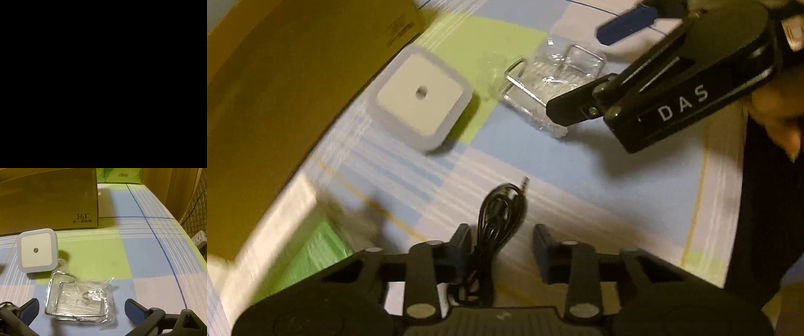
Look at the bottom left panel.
Comparing the long open cardboard box located at column 35, row 201 with the power strip located at column 200, row 238, the nearer to the camera is the long open cardboard box.
The long open cardboard box located at column 35, row 201 lies at a distance from the white square night light located at column 37, row 250 of about 107 millimetres.
The straight-line distance between the spot at pixel column 47, row 334 and the power strip located at column 200, row 238 is 731 millimetres.
Of the pair the white square night light located at column 37, row 250 and the spot at pixel column 184, row 238, the one farther out is the spot at pixel column 184, row 238.
The distance from the camera to the spot at pixel column 81, row 245 is 270 millimetres.
Along the camera's viewing axis, the spot at pixel column 57, row 233 is 292 millimetres out.
The Euclidean distance from the spot at pixel column 139, row 248 to the spot at pixel column 57, row 233 measures 165 millimetres.
Of the spot at pixel column 47, row 334 and the spot at pixel column 178, row 190, the one in front from the camera's view is the spot at pixel column 47, row 334.
